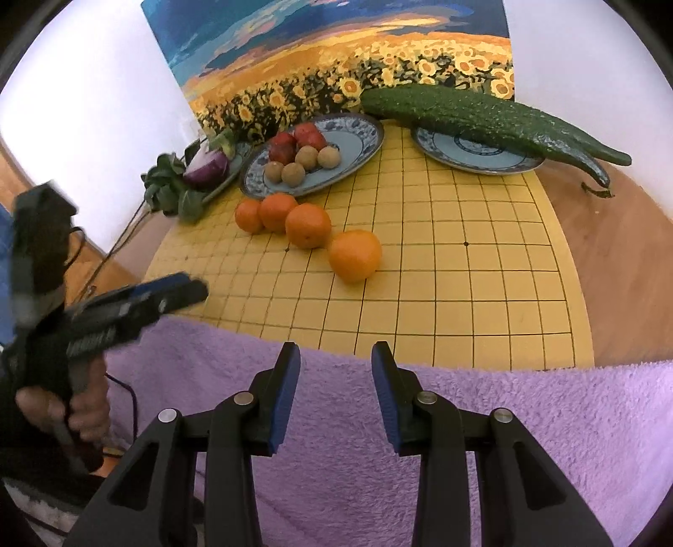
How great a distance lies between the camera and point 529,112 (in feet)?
0.51

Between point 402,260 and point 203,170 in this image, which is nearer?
point 402,260

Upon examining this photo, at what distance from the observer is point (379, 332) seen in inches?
6.11

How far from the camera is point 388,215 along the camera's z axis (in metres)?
0.20

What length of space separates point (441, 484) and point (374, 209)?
0.20m

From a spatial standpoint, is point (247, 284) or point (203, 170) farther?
point (203, 170)

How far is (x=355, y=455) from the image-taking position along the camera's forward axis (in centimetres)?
11.3

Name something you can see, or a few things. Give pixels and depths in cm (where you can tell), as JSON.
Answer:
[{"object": "purple towel", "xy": [547, 421]}, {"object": "long green cucumber", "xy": [484, 118], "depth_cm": 17.1}]

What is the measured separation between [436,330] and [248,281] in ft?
0.50

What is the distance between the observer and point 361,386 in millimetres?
134

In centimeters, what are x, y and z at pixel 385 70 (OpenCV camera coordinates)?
(6.0, -26.5, 24.1)

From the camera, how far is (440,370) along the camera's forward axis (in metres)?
0.13

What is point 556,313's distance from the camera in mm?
120

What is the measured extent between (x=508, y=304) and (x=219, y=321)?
21.7 centimetres

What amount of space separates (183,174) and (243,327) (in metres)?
0.24

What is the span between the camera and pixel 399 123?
0.906 ft

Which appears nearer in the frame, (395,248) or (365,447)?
(365,447)

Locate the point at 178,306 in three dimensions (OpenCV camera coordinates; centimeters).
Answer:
(-10.9, 1.8, 15.2)
